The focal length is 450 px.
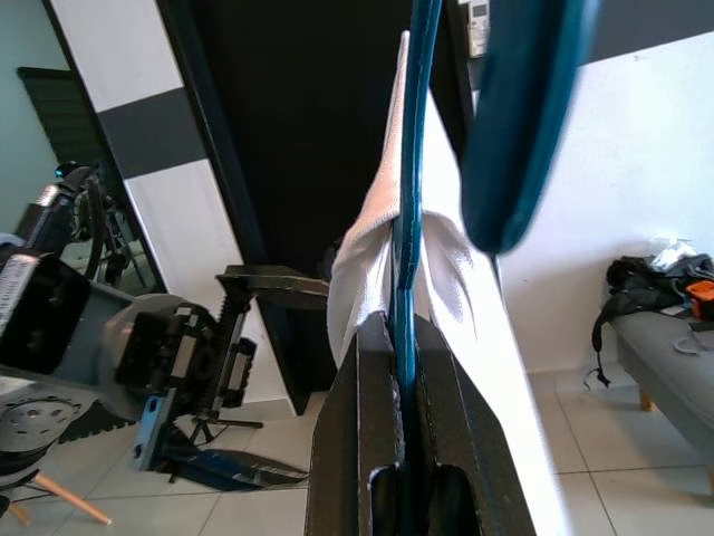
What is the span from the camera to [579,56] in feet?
0.24

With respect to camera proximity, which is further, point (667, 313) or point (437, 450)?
point (667, 313)

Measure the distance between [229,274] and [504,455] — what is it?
21.0 centimetres

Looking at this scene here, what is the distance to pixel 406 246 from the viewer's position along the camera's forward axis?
8.1 centimetres

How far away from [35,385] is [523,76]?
24.9 cm

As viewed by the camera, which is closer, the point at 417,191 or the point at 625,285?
the point at 417,191

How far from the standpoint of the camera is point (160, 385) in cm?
21.6

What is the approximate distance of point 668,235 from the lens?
1.15 m

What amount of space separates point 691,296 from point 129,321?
1.18 m

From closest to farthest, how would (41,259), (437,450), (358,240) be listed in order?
(437,450) < (358,240) < (41,259)

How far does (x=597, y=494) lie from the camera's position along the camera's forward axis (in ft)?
3.35

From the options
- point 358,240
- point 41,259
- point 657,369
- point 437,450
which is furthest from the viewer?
point 657,369

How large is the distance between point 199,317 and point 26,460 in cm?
14.6

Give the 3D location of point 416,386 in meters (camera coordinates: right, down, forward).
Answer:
(0.009, 0.020, 0.074)

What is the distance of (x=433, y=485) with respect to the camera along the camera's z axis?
6.3 centimetres

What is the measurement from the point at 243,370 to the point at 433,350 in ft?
0.62

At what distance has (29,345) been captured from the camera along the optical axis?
0.20m

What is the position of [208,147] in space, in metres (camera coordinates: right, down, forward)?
(-0.434, -0.329, 1.253)

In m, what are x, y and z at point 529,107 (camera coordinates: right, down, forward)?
(0.028, -0.026, 0.074)

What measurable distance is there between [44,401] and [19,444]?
0.05 metres

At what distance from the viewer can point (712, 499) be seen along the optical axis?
95.7 centimetres

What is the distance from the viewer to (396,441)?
64mm

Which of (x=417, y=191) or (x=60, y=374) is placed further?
(x=60, y=374)
